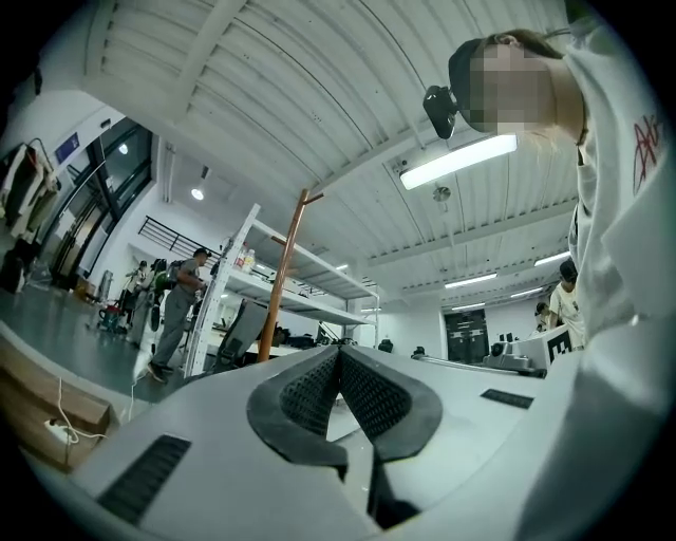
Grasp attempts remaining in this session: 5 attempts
For this image, is the camera closer to pixel x=344, y=237 or not, when compared with pixel x=433, y=400? Reply YES or NO.
Answer: NO
Range to the coat rack near x=280, y=279?
Answer: Around 1.6 ft.
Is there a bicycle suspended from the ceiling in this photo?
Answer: No, there is not.
Work out how far pixel x=394, y=235 is from the camera's viewpoint.
Answer: Maybe 8.7 ft.
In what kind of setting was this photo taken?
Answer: An indoor workshop or office space
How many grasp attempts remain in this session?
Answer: There are 5 attempts remaining in this session.
From the camera's point of view, is pixel x=250, y=165 more than 4 ft away? Reply YES or NO.
Answer: YES
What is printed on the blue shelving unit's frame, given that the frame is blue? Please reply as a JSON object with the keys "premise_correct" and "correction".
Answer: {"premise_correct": false, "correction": "The frame of the shelving unit is white, not blue."}
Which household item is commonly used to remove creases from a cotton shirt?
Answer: A clothes iron
